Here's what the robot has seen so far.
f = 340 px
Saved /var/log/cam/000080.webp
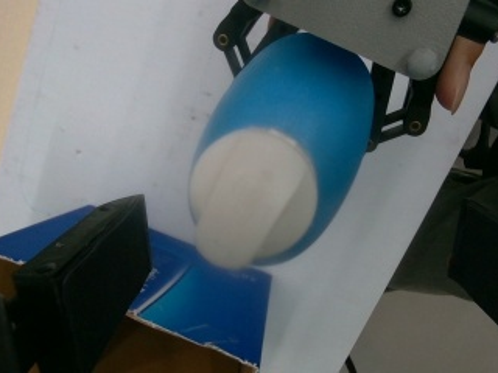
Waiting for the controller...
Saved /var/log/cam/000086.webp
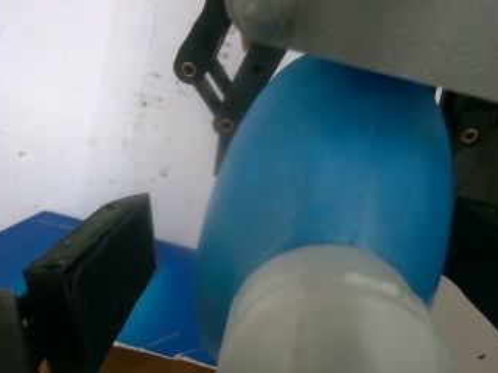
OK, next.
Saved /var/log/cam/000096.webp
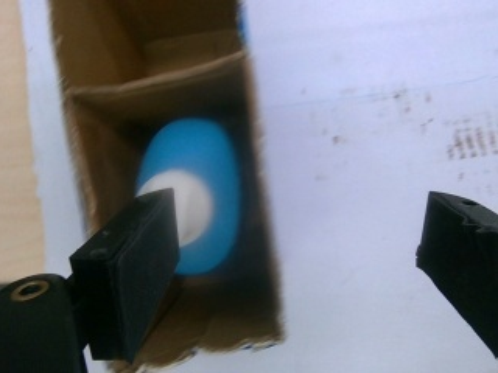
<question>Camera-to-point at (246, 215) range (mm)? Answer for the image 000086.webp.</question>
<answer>The distance from the camera to the point at (246, 215) is 74 millimeters.</answer>
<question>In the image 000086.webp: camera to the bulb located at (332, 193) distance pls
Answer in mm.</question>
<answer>From the look of it, the bulb located at (332, 193) is 68 millimeters from the camera.</answer>
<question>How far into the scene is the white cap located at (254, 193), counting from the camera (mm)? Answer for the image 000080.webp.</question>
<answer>The white cap located at (254, 193) lies at roughly 83 millimeters from the camera.</answer>
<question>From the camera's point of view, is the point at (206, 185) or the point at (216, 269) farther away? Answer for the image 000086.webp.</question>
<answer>Of the point at (216, 269) and the point at (206, 185), the more remote from the camera is the point at (206, 185).</answer>
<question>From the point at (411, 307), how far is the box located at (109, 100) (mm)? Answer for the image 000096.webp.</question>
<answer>The segment joining the point at (411, 307) and the box located at (109, 100) has a length of 328 millimeters.</answer>
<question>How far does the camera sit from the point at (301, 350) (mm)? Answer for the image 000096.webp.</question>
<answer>The camera sees the point at (301, 350) at a depth of 338 millimeters.</answer>
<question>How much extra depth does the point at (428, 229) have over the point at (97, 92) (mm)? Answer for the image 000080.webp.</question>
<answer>Along the optical axis, the point at (428, 229) is offset behind the point at (97, 92) by 67 millimeters.</answer>
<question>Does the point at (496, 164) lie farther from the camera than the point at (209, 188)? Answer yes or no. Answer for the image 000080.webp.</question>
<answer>yes</answer>
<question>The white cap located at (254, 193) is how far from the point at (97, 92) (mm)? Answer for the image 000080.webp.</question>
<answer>Measured in 3D, the distance from the point at (97, 92) to the white cap located at (254, 193) is 385 millimeters.</answer>
